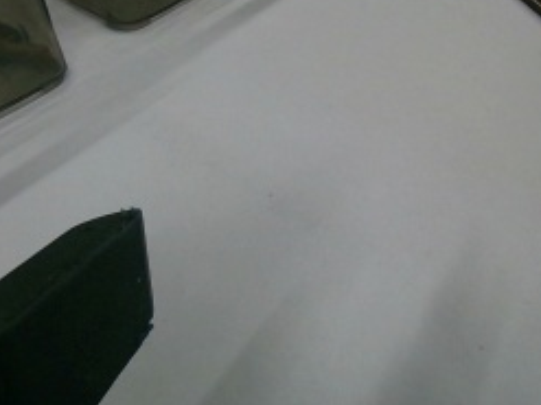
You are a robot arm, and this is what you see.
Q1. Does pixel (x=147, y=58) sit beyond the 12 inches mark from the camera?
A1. no

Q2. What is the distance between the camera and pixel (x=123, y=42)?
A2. Somewhere near 8.2 inches.

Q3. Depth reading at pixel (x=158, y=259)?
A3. Close to 5.8 inches.

